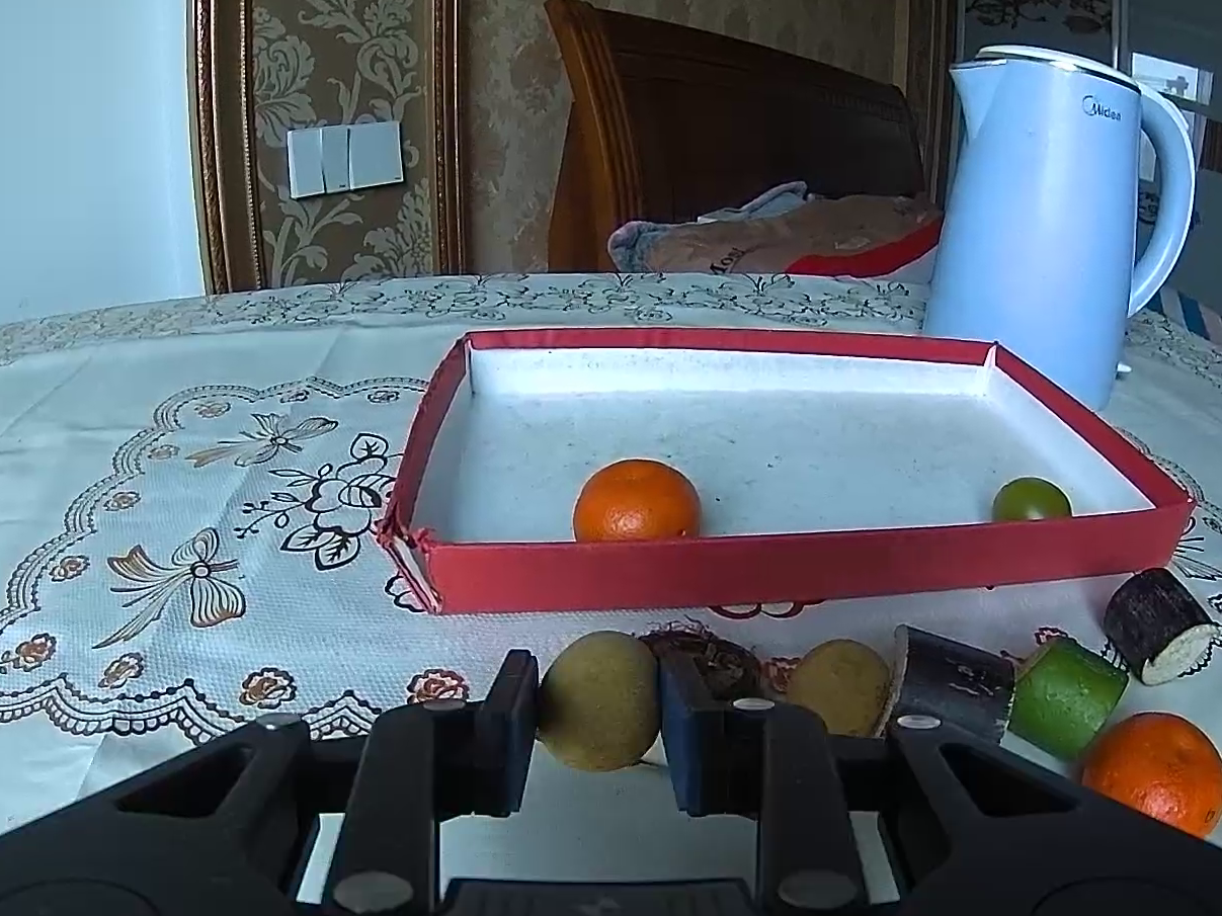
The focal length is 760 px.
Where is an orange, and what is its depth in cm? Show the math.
Location: (630, 501)
Endpoints: (577, 500), (699, 500)
Size in pixels = 699 − 577 = 122 px
Actual size ≈ 4.1 cm
Depth = focal length × actual size / size in pixels = 760 × 4.1 / 122 = 25.5 cm
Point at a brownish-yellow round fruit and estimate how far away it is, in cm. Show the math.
Location: (595, 697)
Endpoints: (598, 632), (598, 770)
Size in pixels = 770 − 632 = 138 px
Actual size ≈ 2.8 cm
Depth = focal length × actual size / size in pixels = 760 × 2.8 / 138 = 15.4 cm
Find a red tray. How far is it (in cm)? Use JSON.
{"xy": [848, 465], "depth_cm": 34.1}
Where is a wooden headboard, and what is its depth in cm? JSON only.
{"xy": [685, 121], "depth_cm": 133.0}
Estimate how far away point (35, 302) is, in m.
0.710
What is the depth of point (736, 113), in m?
1.461
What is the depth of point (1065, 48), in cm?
254.2
